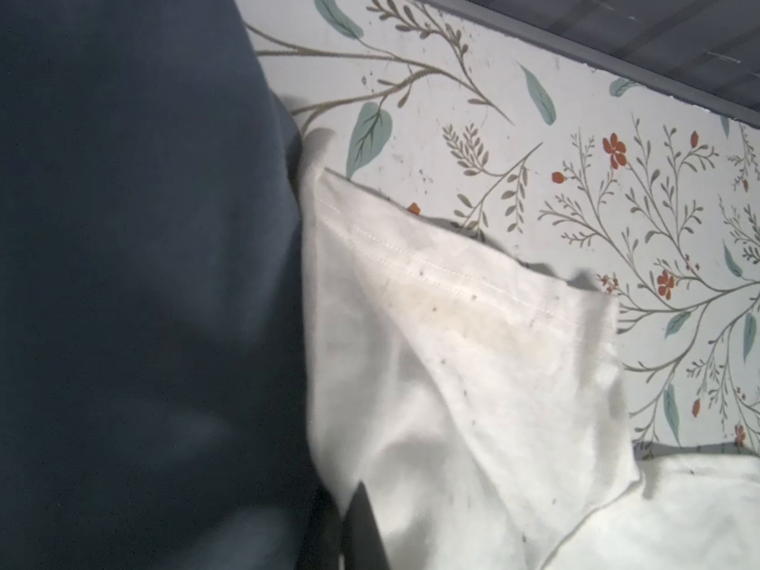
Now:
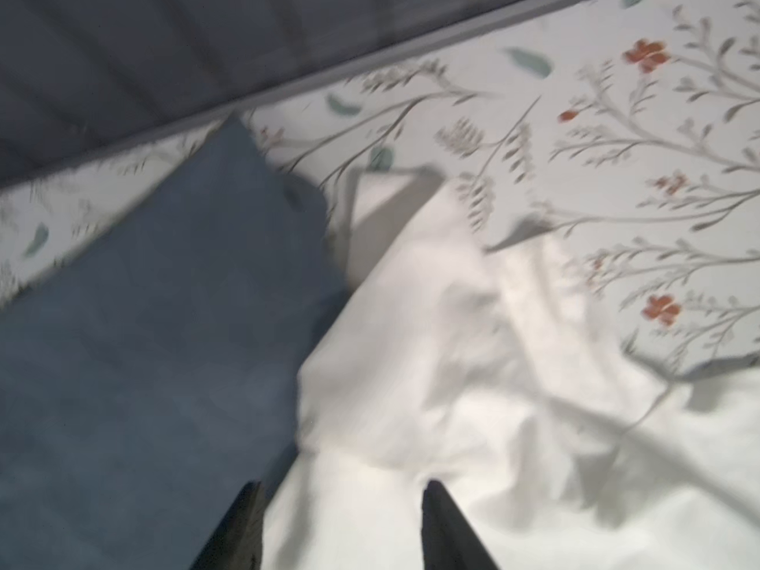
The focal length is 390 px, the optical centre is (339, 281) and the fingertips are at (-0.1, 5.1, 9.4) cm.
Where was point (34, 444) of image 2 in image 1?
out of view
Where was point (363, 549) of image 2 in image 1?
out of view
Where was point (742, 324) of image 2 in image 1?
[626, 426]
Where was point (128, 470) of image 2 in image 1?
out of view
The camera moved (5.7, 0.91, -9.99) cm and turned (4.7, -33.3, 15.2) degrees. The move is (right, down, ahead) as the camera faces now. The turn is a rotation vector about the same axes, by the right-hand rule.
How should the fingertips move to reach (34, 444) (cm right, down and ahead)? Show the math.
In image 1: out of view, so can't triangulate
Estimated depth: about 21.1 cm
Right of the camera: about -16.6 cm
Down from the camera: about 8.2 cm
Offset = (right, down, depth) - fingertips = (-16.6, 8.2, 21.1) - (-0.1, 5.1, 9.4) = (-16.5, 3.1, 11.7) cm
Between the fingers? no
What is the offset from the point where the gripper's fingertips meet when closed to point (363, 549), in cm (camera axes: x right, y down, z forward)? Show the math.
In image 1: out of view, so can't triangulate
Estimated depth: about 17.1 cm
Right of the camera: about 1.1 cm
Down from the camera: about 11.0 cm
Offset = (right, down, depth) - fingertips = (1.1, 11.0, 17.1) - (-0.1, 5.1, 9.4) = (1.2, 5.9, 7.7) cm
Between the fingers? no
